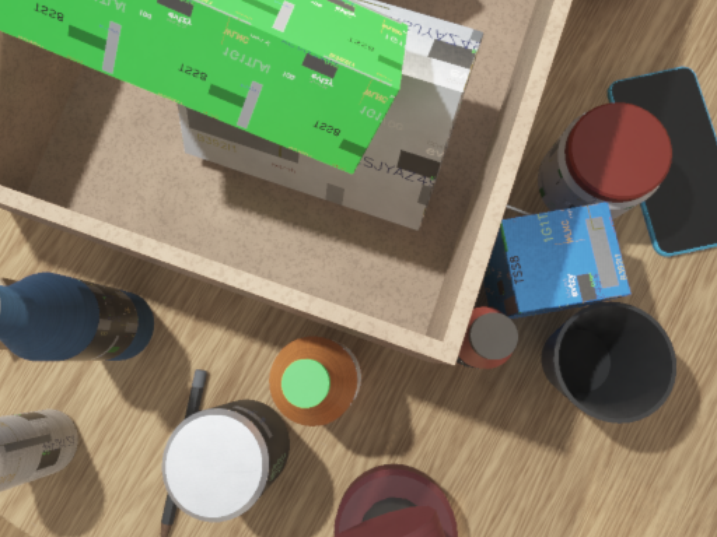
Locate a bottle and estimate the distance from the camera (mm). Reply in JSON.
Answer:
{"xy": [488, 340], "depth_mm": 438}

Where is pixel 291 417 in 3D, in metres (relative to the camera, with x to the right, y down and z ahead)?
(-0.045, 0.101, 0.466)

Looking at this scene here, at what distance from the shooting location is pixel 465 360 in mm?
477

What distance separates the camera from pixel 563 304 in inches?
18.05

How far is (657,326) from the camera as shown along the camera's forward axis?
47.7 centimetres

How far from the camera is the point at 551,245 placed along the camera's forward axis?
1.522 ft

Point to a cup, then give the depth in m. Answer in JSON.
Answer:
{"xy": [611, 362], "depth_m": 0.562}

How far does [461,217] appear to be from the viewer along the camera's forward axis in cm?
58.5

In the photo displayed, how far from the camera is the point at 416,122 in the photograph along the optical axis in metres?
0.46

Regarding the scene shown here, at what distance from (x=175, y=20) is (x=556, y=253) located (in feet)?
0.94

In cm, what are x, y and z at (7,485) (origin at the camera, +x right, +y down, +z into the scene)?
(-24.8, 15.4, 48.1)

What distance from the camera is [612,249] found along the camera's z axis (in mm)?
462

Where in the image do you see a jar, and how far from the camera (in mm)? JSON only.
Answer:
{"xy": [607, 160], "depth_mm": 492}

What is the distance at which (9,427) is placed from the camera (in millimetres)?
484
